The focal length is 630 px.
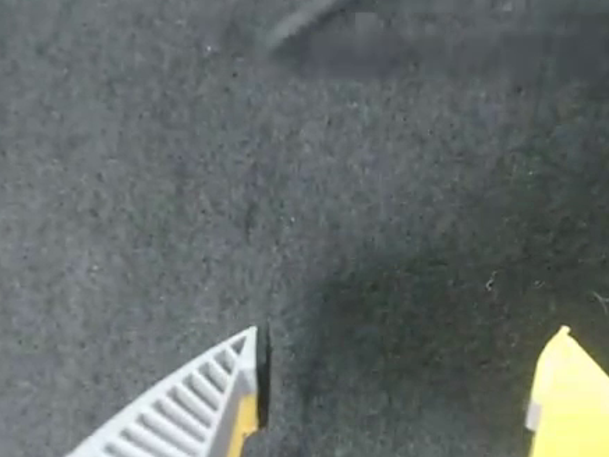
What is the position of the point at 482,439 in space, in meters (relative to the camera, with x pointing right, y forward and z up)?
(0.041, 0.145, -0.048)

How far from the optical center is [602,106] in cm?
13.8

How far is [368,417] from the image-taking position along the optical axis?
0.476 ft

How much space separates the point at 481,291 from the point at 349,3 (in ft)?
0.23

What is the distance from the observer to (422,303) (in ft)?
0.47

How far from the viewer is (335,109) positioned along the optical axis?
0.14 meters

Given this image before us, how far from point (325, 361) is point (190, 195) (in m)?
0.05

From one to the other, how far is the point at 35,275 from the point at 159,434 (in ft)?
0.22

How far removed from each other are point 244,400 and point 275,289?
0.04 m

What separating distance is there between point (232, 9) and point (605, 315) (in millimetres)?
106

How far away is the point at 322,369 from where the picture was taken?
0.14m

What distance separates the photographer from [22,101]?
0.14m

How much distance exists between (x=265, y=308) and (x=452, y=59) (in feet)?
0.22

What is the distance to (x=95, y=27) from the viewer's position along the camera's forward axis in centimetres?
13.8

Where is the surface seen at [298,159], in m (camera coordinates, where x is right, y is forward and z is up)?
(-0.001, 0.140, 0.015)

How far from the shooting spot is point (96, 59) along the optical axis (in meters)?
0.14

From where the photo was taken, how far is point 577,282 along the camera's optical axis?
0.463 feet

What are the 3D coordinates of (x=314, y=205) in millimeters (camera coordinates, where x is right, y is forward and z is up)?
(2, 141, 5)
